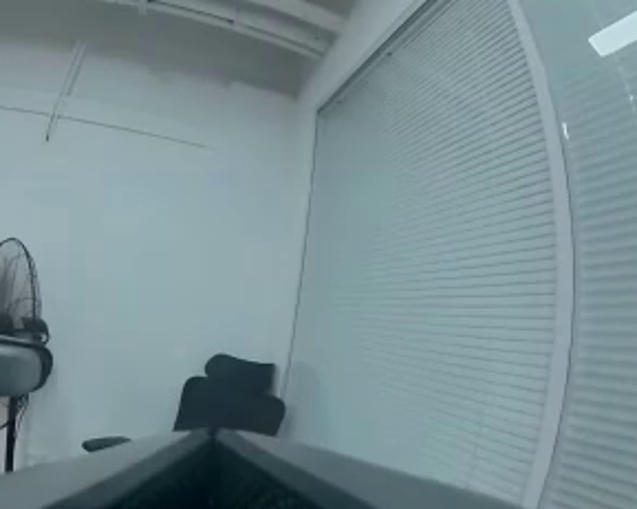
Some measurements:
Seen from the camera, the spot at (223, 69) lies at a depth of one hundred eighty-three centimetres.
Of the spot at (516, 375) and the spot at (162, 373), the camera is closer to the spot at (516, 375).
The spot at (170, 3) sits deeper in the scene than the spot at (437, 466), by fifty-nine centimetres.
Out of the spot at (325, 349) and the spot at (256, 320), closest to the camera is the spot at (325, 349).
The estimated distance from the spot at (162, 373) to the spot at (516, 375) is one hundred forty-five centimetres.
